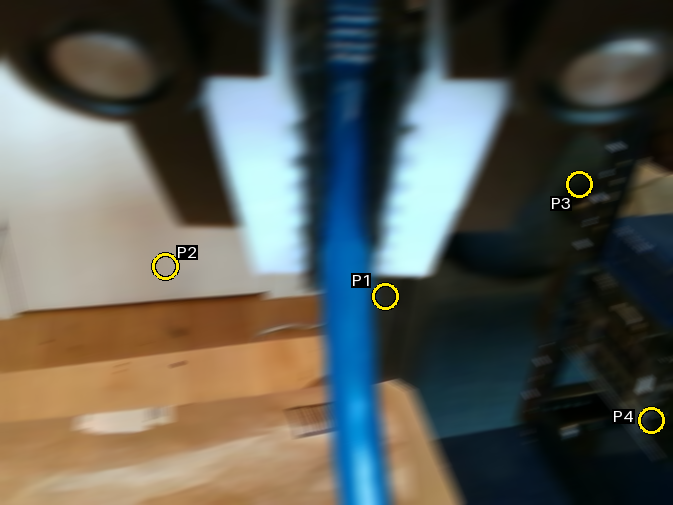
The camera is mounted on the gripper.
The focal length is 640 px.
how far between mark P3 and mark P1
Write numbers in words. Twenty-five inches.
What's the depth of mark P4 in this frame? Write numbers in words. Nineteen inches.
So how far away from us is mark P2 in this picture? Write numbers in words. Eighty-eight inches.
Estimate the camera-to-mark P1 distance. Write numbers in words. Fifty-four inches.
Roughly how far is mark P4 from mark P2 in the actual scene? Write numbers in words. Seventy-seven inches.
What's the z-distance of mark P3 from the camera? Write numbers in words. Sixty-four inches.
